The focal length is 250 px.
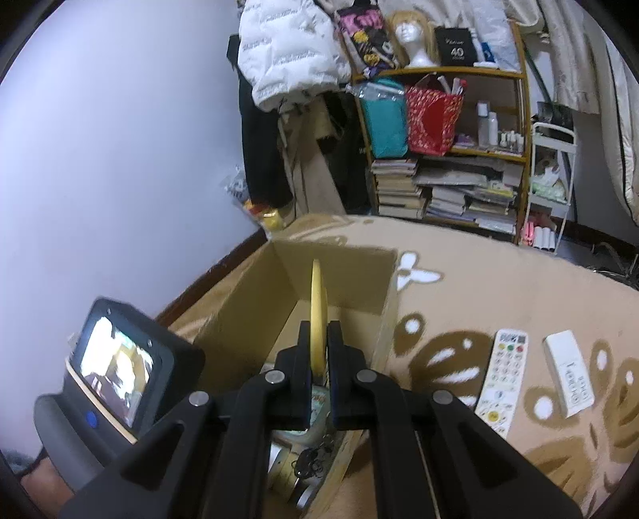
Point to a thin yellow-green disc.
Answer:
[317, 295]

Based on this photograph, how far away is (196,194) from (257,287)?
3.167 feet

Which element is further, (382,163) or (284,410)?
(382,163)

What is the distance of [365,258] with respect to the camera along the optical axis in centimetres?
23.8

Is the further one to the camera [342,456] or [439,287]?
[439,287]

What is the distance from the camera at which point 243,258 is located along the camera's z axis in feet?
4.24

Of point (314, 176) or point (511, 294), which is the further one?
point (314, 176)

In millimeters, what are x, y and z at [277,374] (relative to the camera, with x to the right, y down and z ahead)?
(-14, 38, 79)

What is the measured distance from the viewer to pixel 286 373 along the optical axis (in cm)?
8.0

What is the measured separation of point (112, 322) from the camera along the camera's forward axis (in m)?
0.10

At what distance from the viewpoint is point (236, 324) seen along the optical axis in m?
0.24

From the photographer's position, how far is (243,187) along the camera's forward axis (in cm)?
106.2

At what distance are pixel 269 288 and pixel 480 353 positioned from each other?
0.842 ft

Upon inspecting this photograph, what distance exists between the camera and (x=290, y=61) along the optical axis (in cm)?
57.3

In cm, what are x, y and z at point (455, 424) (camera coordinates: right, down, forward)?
(3.8, 4.5, 5.0)

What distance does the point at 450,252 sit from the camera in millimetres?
357

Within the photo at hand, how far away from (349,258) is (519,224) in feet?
3.16

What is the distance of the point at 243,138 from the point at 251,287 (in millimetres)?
941
